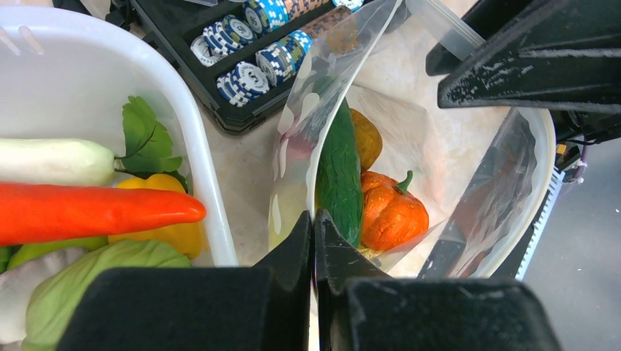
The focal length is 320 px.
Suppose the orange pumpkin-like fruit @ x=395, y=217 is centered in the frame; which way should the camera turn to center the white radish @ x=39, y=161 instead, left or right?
Left.
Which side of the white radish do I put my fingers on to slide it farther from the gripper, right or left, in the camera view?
Right.
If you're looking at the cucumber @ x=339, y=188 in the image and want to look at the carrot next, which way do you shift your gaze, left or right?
Left.
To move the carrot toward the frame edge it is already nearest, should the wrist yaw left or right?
Right.
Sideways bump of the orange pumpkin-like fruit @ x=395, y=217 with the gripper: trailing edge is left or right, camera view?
Left.
